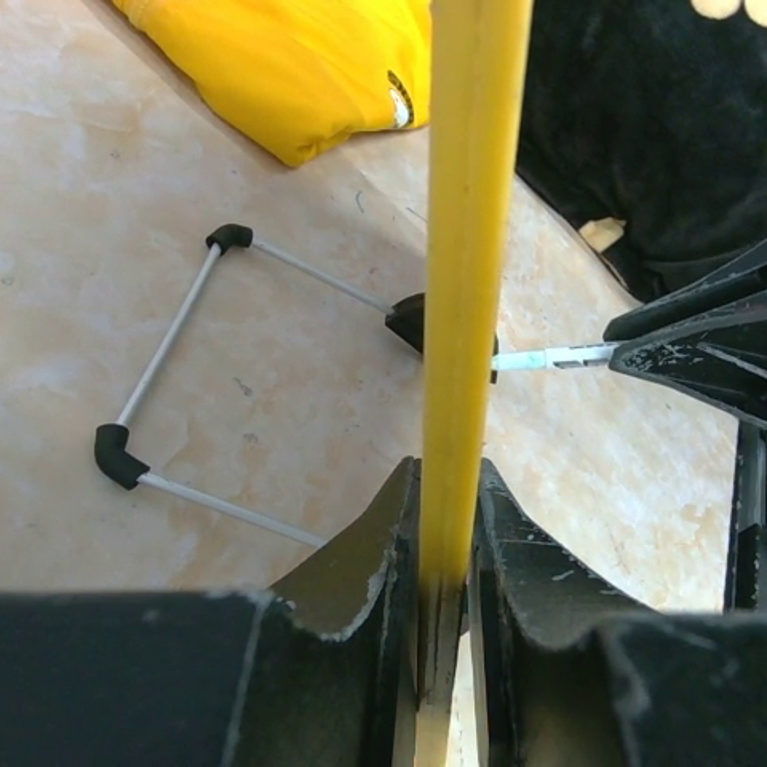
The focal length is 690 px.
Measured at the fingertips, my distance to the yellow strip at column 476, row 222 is 0.09 metres.
